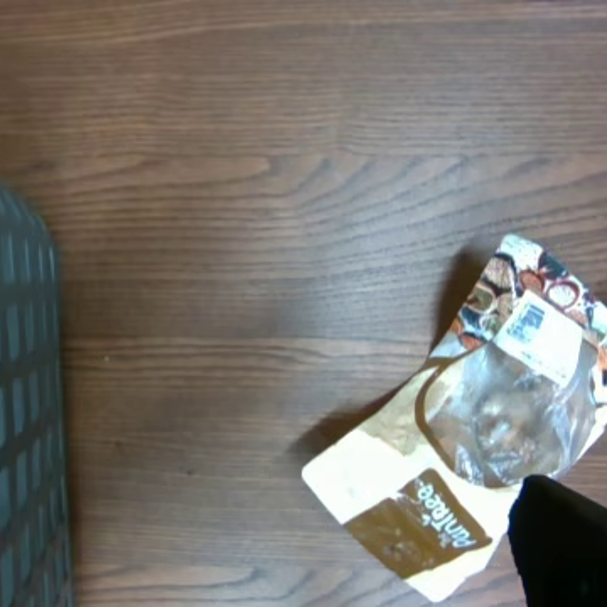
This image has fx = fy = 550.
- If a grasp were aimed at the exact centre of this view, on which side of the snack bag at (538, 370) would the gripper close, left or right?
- Left.
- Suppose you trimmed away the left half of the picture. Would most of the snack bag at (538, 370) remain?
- Yes.
